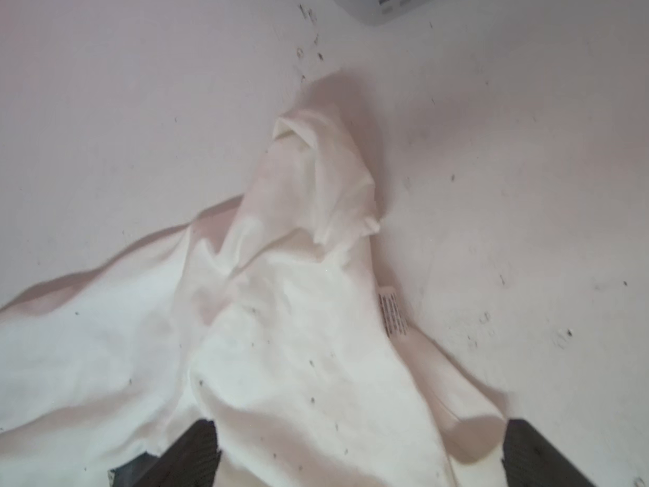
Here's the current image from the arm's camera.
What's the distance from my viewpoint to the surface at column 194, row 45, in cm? Somewhere near 26.2 centimeters.
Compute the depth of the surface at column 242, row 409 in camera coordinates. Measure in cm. Somewhere near 23.5 centimeters.
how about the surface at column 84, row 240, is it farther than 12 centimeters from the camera yes
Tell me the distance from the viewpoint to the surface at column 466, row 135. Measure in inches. It's 7.6 inches away.
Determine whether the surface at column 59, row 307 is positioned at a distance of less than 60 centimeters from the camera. yes
